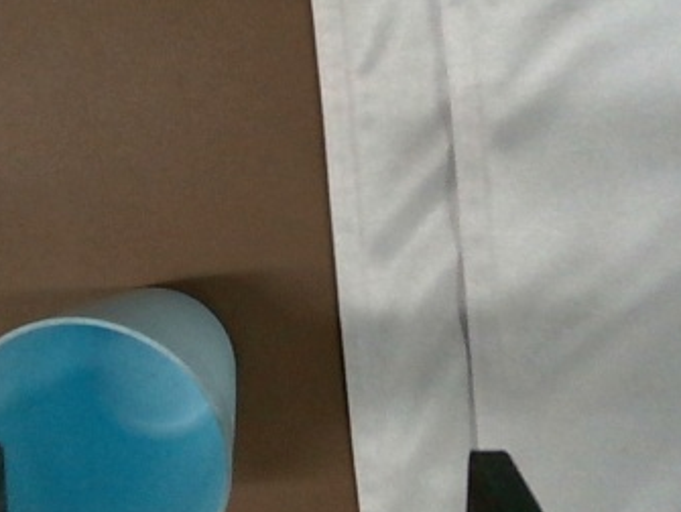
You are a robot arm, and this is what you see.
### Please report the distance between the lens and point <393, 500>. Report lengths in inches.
11.4

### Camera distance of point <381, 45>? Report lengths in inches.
10.3

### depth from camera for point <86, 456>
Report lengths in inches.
10.3

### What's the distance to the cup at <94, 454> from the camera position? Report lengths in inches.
10.5

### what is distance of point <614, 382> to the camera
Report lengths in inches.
11.1

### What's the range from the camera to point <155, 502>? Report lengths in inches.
9.8

